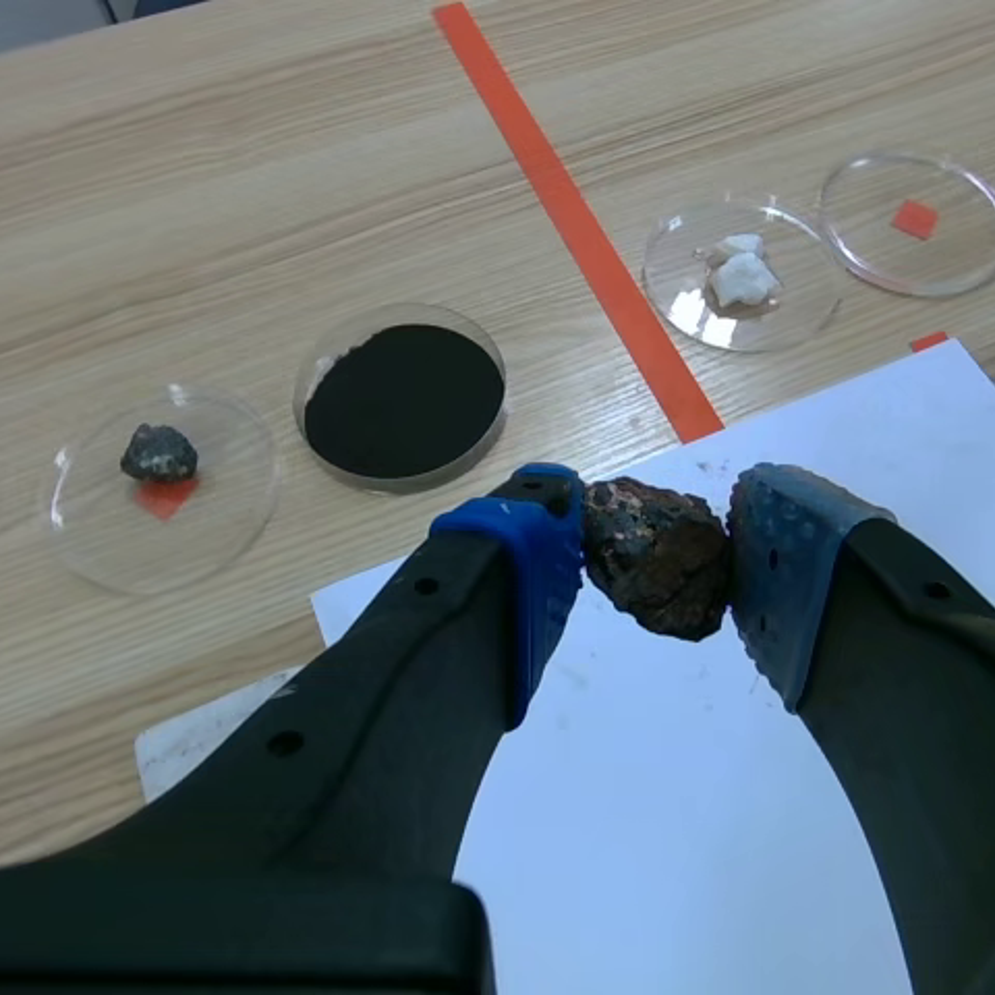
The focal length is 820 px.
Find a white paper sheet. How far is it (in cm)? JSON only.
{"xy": [666, 840], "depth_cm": 27.1}
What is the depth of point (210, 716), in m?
0.28
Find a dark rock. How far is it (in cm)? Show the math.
Location: (656, 544)
Edge pixels: (586, 544), (728, 572)
Apparent span = √((728 − 586)² + (572 − 544)²) = 145 px
Physical span ≈ 2.6 cm
Distance = focal length × physical span / apparent span = 820 × 2.6 / 145 = 14.7 cm
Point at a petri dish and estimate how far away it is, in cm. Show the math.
Location: (135, 537)
Edge pixels: (52, 544), (271, 440)
Apparent span = √((271 − 52)² + (544 − 440)²) = 242 px
Physical span ≈ 9.3 cm
Distance = focal length × physical span / apparent span = 820 × 9.3 / 242 = 31.5 cm
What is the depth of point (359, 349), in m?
0.36
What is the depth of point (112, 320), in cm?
37.1
